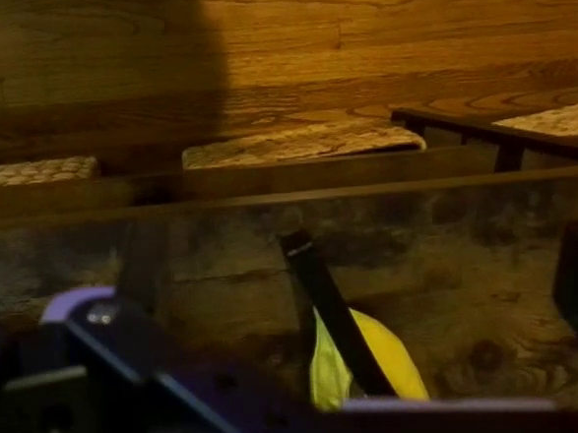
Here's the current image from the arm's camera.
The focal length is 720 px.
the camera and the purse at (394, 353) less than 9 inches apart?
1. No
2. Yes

1. No

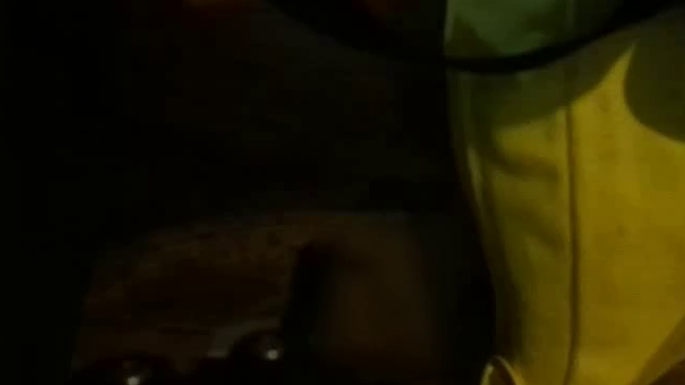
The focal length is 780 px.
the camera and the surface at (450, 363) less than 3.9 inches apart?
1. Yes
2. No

2. No

